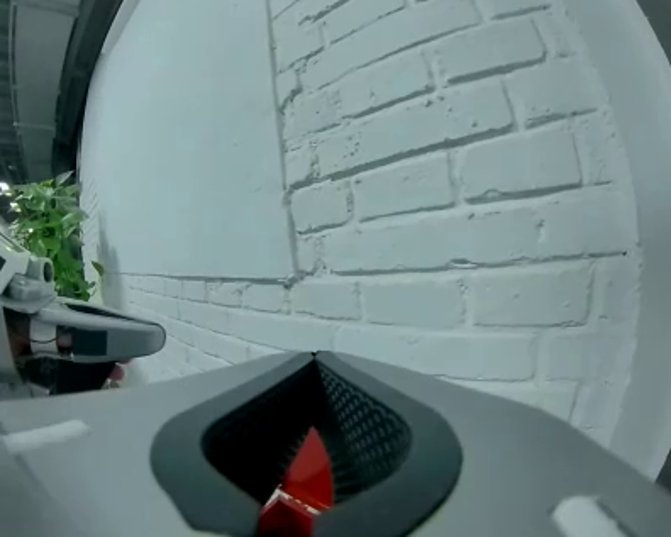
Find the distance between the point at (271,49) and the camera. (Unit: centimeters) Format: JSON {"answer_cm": 31.4}
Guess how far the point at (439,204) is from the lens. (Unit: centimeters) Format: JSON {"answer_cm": 24.8}
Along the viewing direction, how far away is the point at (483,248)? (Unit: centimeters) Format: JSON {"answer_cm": 23.3}
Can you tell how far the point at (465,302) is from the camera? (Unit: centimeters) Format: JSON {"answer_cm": 25.2}
